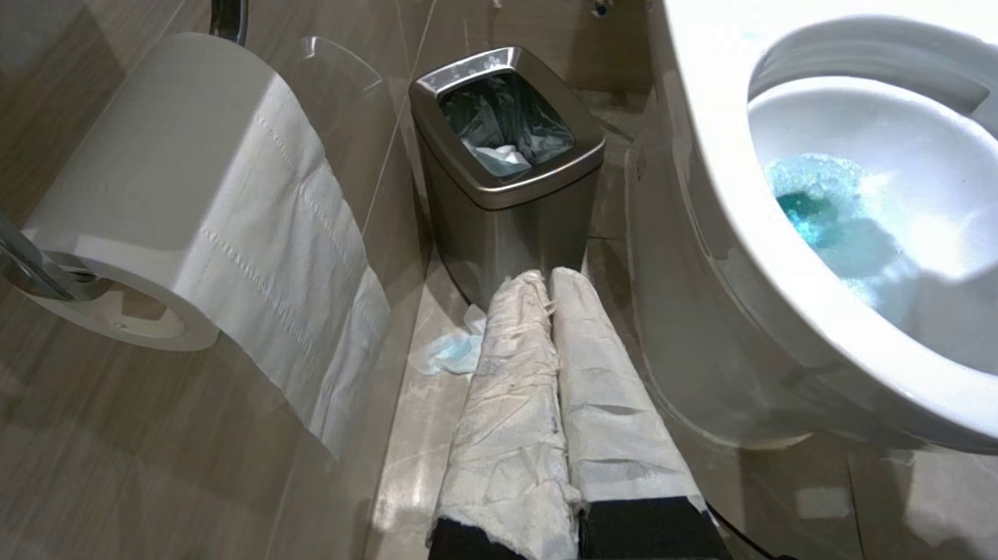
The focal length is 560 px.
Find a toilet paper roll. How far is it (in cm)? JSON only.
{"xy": [190, 207], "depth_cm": 18.4}
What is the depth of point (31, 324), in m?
0.23
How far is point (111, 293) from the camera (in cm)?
19.3
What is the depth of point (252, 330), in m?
0.21
